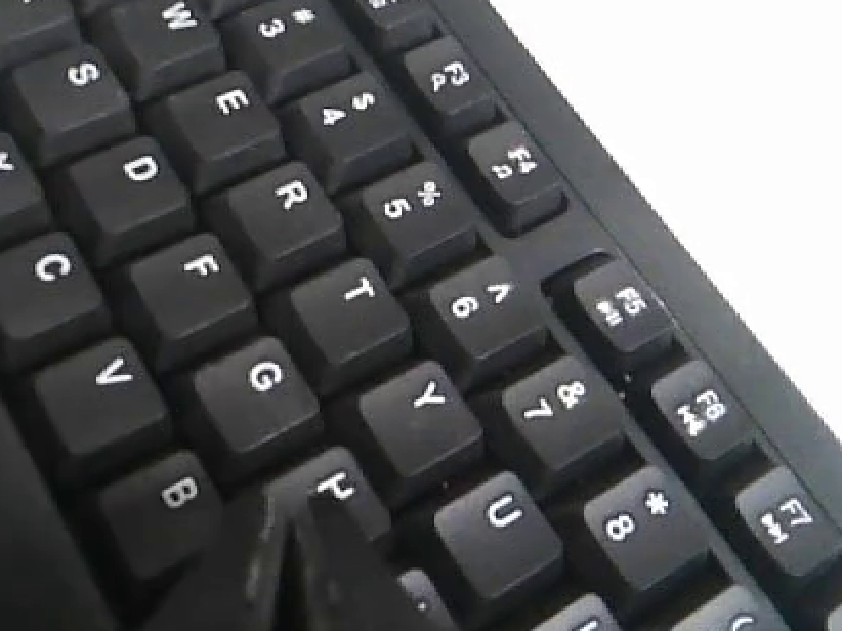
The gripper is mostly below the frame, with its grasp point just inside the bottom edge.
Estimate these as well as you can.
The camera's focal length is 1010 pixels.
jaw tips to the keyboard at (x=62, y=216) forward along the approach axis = 47 millimeters
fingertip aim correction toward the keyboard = left: 33 millimeters and up: 38 millimeters
